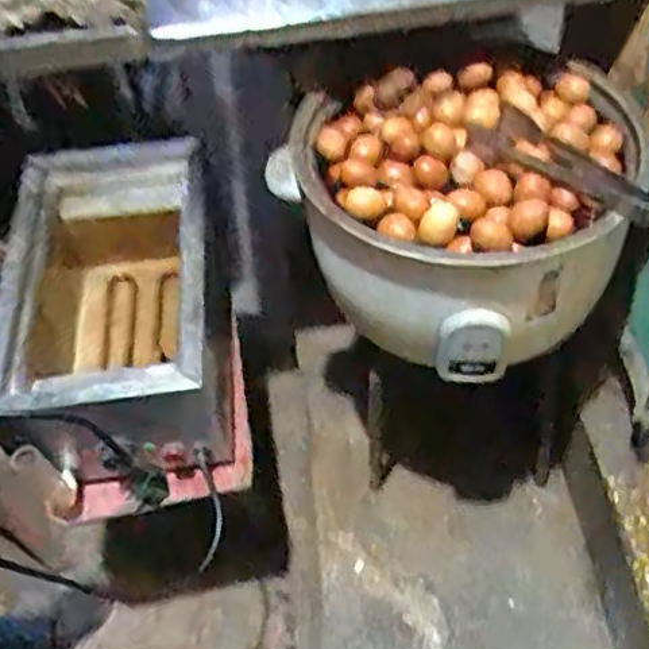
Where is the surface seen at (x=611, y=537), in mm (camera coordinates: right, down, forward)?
(430, 318, 1099)

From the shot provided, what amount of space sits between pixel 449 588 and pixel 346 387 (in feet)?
1.427

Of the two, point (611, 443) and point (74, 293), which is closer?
point (611, 443)

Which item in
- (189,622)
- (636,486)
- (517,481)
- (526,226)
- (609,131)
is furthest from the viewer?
(189,622)

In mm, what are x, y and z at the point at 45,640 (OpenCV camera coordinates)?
(-474, 540, 1331)

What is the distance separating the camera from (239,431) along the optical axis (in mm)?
1104

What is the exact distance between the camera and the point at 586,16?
3.218ft

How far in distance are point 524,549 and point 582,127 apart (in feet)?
2.059

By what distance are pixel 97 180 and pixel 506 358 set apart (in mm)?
711

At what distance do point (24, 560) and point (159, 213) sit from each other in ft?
2.184

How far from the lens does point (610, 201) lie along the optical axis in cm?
82.3

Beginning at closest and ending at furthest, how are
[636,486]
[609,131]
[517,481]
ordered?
[609,131]
[636,486]
[517,481]

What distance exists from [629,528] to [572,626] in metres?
0.192

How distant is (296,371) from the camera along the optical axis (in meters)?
1.506

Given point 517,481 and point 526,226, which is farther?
point 517,481

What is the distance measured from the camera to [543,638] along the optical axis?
108.6 centimetres

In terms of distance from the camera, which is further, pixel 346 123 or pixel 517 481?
pixel 517 481

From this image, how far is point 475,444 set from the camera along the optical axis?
1321mm

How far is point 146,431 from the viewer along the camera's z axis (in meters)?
1.056

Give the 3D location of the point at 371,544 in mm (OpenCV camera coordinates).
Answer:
(77, 359, 1235)

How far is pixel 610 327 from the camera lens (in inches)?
43.47

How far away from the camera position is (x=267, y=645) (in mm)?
1314

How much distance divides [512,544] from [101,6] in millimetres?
966
